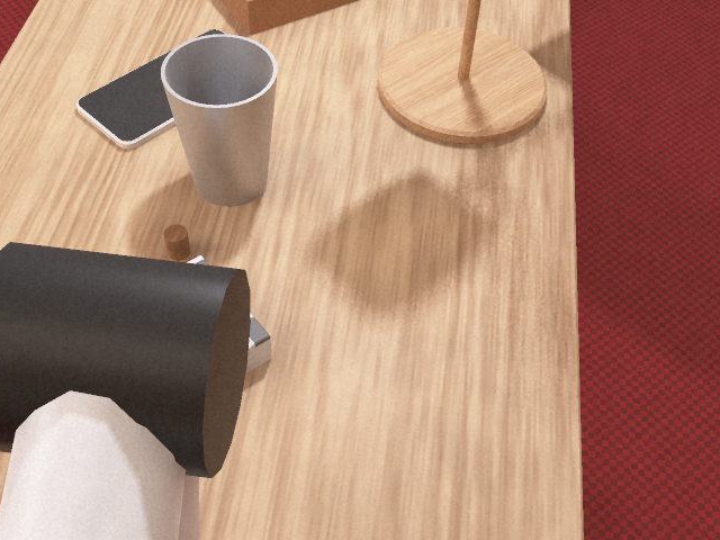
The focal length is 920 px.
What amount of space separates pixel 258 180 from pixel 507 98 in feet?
0.785

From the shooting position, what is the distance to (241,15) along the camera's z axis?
865 mm

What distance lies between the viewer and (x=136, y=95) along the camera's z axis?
794 millimetres

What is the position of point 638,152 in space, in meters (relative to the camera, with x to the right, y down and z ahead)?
(0.578, -0.244, 1.889)

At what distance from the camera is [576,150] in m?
1.886

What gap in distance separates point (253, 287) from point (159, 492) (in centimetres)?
43.9

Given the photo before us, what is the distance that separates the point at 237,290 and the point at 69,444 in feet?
0.208

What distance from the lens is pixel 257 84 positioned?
70.0 cm

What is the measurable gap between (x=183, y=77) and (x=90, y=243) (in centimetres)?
14.4

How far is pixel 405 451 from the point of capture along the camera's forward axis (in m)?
0.595

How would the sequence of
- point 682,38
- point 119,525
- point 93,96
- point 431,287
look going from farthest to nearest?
point 682,38
point 93,96
point 431,287
point 119,525

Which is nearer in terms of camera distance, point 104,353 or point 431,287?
point 104,353

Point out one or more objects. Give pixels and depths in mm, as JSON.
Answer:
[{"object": "cylinder", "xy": [177, 242], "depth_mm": 674}, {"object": "cup", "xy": [223, 131], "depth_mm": 652}]

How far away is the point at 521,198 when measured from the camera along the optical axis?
743mm

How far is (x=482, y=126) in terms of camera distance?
776 mm

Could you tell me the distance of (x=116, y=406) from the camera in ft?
0.786

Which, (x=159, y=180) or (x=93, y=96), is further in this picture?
(x=93, y=96)

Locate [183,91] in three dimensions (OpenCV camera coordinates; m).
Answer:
(-0.133, -0.134, 0.693)
